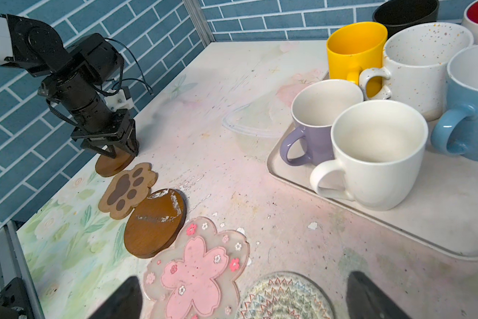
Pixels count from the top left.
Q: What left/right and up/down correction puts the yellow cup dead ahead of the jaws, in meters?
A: Right by 0.183m / up by 0.048m.
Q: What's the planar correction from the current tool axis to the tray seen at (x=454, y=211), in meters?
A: Right by 0.230m / down by 0.089m.
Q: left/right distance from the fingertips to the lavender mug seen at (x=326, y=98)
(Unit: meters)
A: Right by 0.124m.
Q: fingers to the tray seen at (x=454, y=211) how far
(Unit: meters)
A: Approximately 0.283m.
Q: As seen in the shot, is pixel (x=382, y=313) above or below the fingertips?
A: Below.
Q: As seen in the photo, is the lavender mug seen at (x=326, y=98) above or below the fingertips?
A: Above.
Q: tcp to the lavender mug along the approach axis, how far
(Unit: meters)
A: Approximately 0.276m.
